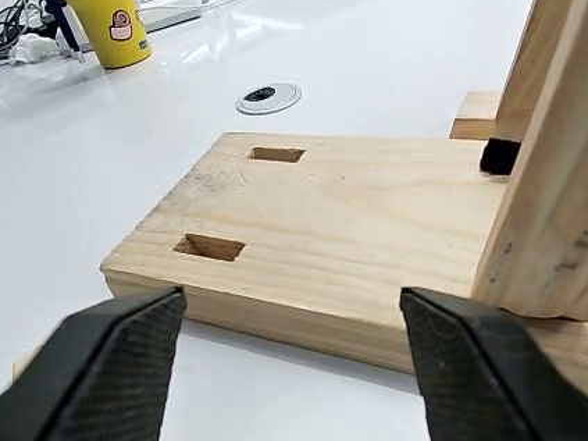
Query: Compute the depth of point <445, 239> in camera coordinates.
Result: The camera is 6.8in from point <445, 239>.
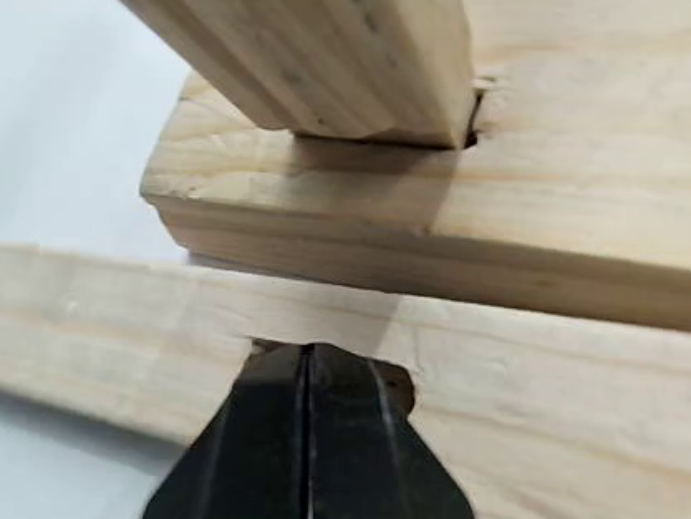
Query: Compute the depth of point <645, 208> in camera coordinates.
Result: The camera is 3.5in from point <645, 208>.
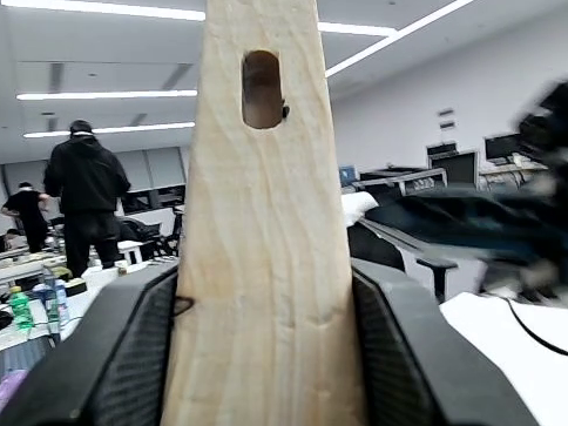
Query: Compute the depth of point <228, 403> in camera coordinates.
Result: The camera is 2.6in from point <228, 403>.
